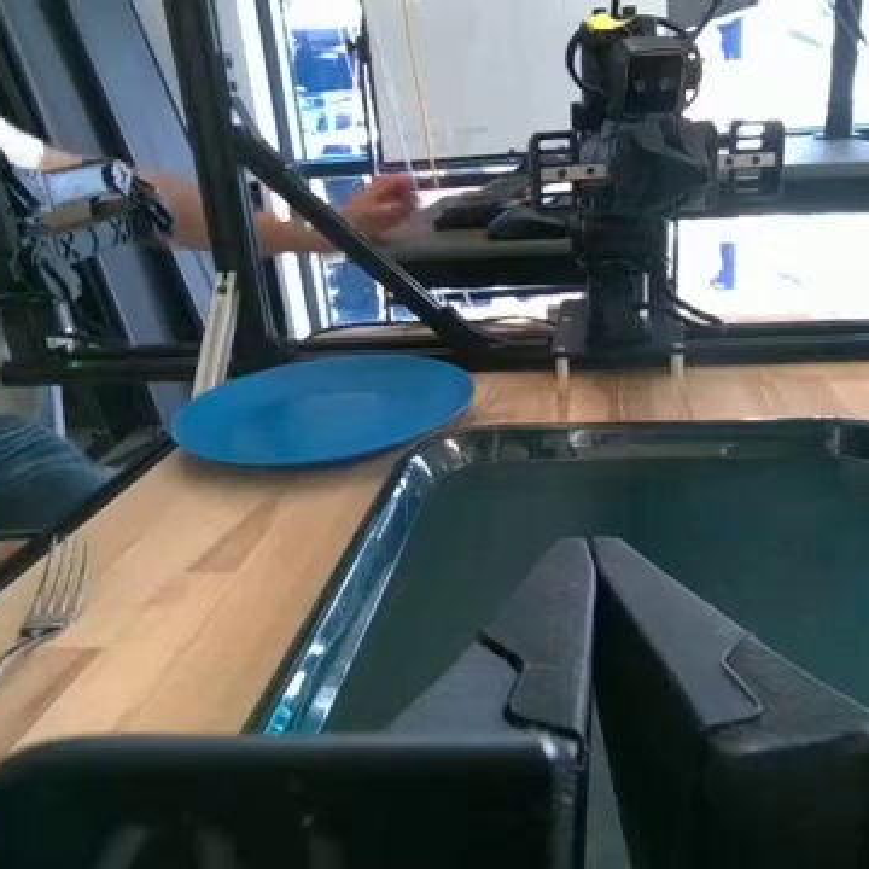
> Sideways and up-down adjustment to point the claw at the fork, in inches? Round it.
10 inches to the left; 7 inches down
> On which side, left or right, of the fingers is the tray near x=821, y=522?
Right
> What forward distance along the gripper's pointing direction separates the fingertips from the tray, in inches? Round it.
12 inches
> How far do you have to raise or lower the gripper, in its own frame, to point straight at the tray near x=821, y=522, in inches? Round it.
6 inches down
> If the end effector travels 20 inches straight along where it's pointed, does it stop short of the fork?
No
